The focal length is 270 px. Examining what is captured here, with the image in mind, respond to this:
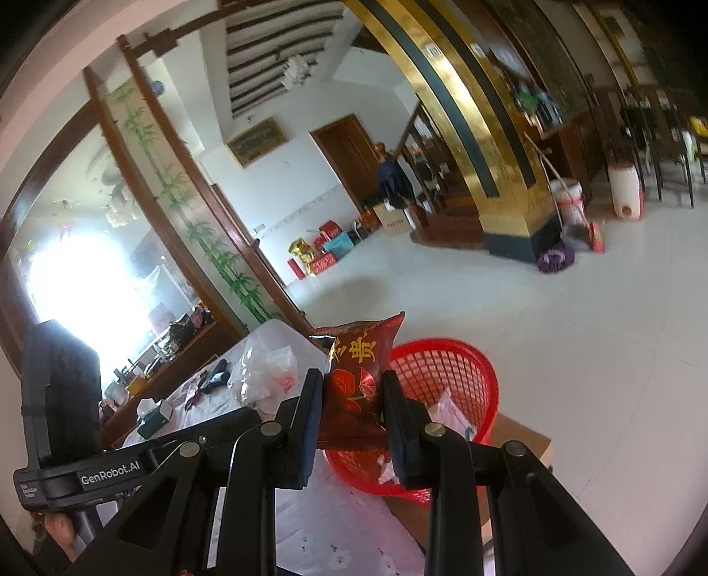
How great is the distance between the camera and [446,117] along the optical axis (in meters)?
1.379

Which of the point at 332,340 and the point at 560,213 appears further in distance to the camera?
the point at 560,213

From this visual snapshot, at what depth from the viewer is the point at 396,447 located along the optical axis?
7.5 cm

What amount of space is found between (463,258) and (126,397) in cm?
260.8

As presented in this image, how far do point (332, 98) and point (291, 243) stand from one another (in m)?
3.010

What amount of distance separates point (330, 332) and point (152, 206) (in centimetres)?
119.5

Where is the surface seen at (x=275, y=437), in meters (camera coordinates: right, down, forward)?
(-0.022, 0.038, 0.071)

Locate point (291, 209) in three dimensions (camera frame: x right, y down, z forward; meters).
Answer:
(-0.993, -1.672, 4.469)

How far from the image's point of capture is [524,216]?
55.91 inches

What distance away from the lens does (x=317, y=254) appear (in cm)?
451.6

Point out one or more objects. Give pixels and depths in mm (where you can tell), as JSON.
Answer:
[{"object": "plastic bag", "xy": [265, 372]}, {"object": "red mesh basket", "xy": [460, 367]}, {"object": "dark red snack packet", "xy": [358, 363], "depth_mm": 108}]

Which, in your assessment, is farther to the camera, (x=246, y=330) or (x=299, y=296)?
(x=299, y=296)

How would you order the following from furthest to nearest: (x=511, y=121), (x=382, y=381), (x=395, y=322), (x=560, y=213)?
(x=560, y=213) > (x=511, y=121) > (x=395, y=322) > (x=382, y=381)

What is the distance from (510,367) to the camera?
43.33 inches

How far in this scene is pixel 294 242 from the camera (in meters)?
4.484

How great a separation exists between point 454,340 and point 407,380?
94mm

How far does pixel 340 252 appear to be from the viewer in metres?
4.325

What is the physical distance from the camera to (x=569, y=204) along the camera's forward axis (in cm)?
137.0
